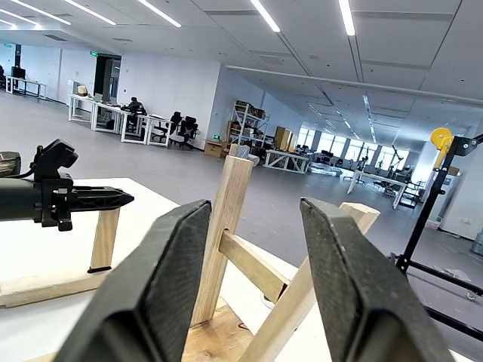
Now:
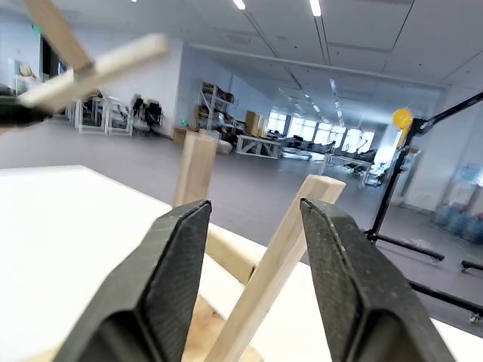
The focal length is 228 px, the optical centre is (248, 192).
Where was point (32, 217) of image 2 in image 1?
[86, 222]
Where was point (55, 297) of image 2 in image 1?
hidden
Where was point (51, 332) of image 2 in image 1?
hidden
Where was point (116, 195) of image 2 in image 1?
[155, 206]
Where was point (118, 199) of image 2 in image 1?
[157, 209]
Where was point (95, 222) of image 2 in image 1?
[138, 229]
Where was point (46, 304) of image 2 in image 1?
hidden
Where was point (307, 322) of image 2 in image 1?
hidden
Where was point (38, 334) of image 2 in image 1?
hidden
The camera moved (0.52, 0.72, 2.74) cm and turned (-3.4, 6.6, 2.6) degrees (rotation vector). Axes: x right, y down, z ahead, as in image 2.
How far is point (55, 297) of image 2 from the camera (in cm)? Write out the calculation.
Same point in image 1: hidden, so can't triangulate
Depth by eye ≈ 29.2 cm
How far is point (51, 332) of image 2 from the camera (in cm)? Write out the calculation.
Same point in image 1: hidden, so can't triangulate
Depth by eye ≈ 24.7 cm
